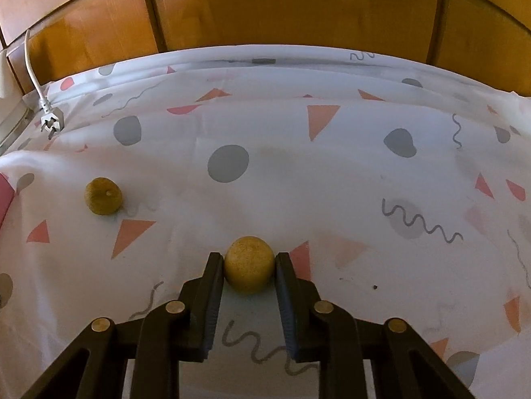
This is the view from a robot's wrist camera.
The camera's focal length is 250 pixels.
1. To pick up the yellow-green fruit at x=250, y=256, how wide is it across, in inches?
0.9
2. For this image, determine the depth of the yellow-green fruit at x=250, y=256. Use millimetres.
112
